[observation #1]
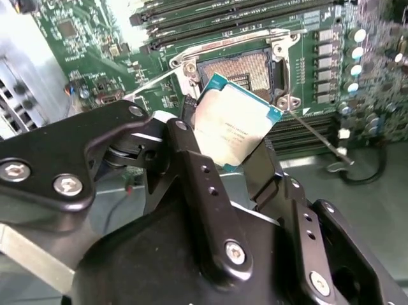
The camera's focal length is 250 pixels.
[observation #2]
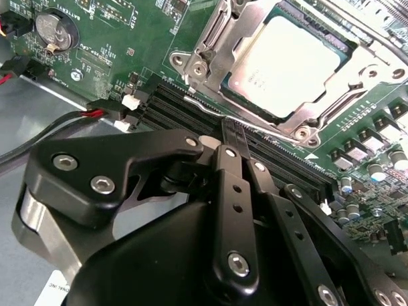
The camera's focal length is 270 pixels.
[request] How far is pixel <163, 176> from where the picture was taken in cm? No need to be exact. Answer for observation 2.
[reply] 11
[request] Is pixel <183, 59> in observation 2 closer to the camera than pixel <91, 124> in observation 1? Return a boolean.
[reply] false
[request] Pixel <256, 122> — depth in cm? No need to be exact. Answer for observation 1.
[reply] 14
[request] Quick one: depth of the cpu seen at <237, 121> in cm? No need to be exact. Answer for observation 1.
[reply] 14
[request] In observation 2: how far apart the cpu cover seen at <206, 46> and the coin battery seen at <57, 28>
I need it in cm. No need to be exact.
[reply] 8
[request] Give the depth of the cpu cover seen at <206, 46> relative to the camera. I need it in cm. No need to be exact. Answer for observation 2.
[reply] 13
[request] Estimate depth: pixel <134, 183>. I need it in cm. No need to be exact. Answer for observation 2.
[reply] 9
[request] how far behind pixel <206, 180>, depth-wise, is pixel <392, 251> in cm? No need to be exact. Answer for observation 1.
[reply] 9
